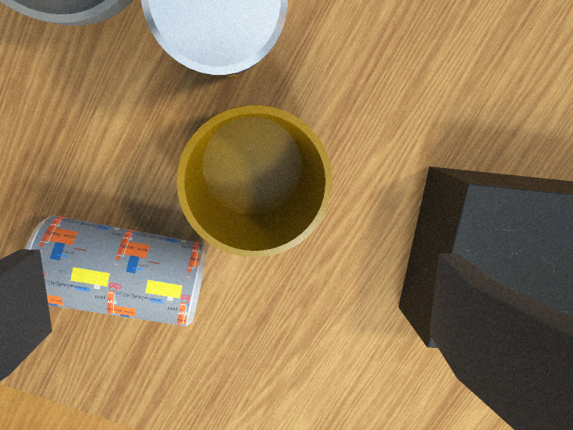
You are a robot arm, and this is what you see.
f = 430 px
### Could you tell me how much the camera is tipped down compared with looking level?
approx. 71 deg

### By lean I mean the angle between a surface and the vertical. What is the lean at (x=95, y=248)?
approx. 40 deg

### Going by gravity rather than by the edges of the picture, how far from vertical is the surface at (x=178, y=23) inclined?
approx. 90 deg

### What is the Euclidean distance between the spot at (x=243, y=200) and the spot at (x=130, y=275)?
approx. 4.2 inches

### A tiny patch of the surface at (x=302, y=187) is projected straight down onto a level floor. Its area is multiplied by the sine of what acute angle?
approx. 11 deg

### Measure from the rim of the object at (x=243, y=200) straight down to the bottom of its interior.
approx. 2.5 inches

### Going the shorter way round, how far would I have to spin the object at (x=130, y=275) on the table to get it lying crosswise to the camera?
approx. 14 deg

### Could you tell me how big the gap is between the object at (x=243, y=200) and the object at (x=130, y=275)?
approx. 0.7 inches

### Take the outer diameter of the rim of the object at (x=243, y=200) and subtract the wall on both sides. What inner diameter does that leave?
approx. 3.7 inches

